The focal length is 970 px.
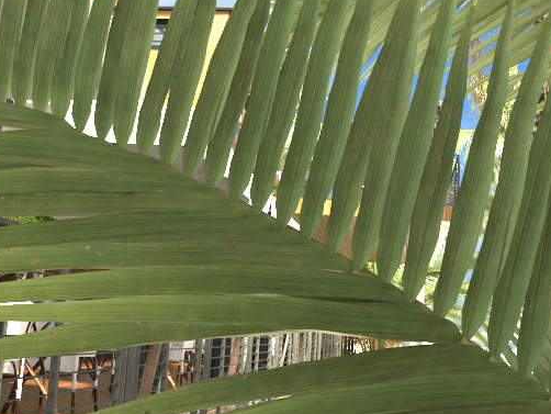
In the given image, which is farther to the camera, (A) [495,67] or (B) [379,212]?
(A) [495,67]

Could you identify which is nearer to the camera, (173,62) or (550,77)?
(173,62)

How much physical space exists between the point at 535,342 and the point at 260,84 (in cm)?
24

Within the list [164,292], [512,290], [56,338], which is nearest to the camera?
[56,338]

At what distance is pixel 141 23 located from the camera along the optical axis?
2.20 ft

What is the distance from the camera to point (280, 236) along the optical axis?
537 mm

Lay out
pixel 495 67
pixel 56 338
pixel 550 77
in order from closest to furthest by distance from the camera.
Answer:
pixel 56 338, pixel 495 67, pixel 550 77

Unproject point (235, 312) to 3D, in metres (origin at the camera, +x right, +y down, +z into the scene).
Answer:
(-0.02, 0.04, 0.40)

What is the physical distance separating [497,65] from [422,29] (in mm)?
981

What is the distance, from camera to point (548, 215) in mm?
595

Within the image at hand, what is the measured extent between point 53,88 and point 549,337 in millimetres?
1689

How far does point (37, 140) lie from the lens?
531mm

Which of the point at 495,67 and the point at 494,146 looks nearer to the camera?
the point at 494,146

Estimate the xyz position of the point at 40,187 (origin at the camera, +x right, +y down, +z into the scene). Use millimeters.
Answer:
(-123, -10, 500)

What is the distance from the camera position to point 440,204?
584 mm

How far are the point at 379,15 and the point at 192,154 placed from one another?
1.20 meters

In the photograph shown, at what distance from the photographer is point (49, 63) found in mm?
674

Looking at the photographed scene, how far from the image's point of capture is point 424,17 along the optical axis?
1.66m

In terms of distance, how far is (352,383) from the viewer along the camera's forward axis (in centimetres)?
43

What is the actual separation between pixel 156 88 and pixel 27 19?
13 cm

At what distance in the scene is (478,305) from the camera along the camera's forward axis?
54 centimetres

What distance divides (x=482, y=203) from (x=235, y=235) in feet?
0.51

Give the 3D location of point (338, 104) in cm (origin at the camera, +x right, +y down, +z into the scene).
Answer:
(4, -7, 62)
